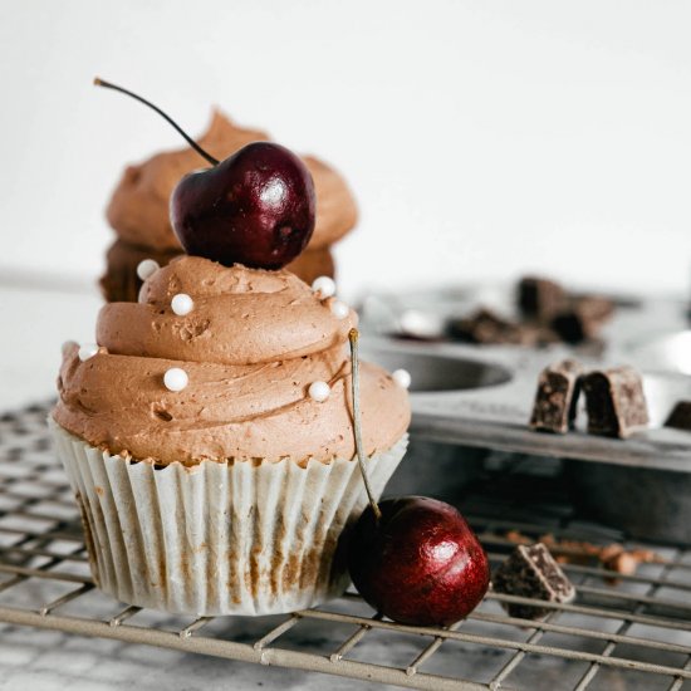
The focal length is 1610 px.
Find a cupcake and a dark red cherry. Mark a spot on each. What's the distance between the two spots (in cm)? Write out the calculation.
Cupcake: pixel (223, 440), depth ~ 30.3 cm
Dark red cherry: pixel (243, 202), depth ~ 31.1 cm
Offset across the image ~ 4.6 cm
Depth offset = 31.1 - 30.3 = 0.8 cm
Total distance = sqrt(offset across the image**2 + depth offset**2) = sqrt(4.6**2 + 0.8**2) = 4.7 cm
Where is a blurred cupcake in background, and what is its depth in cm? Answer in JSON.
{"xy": [156, 226], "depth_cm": 39.6}
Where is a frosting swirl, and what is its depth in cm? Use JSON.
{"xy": [225, 372], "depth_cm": 30.7}
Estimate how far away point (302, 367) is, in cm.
31.2
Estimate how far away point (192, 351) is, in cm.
30.9
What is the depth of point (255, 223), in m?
0.313
